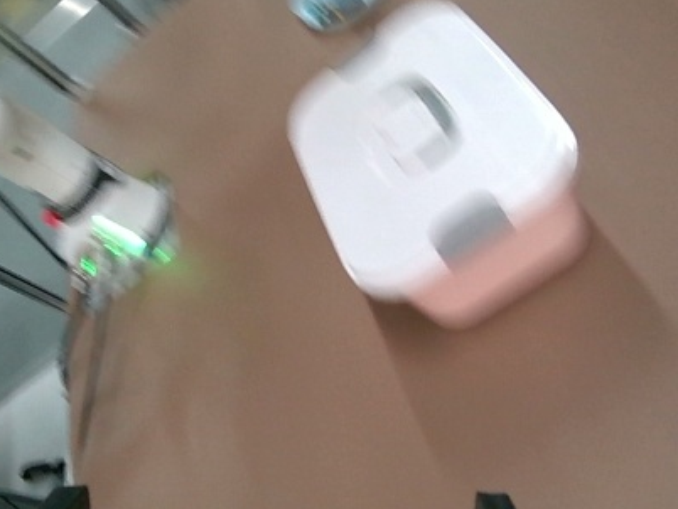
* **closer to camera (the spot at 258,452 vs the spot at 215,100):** spot at 258,452
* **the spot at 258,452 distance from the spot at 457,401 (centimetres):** 26.0
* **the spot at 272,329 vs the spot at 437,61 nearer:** spot at 437,61
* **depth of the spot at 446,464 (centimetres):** 64.0
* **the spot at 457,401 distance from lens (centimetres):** 66.6
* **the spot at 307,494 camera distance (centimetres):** 71.1
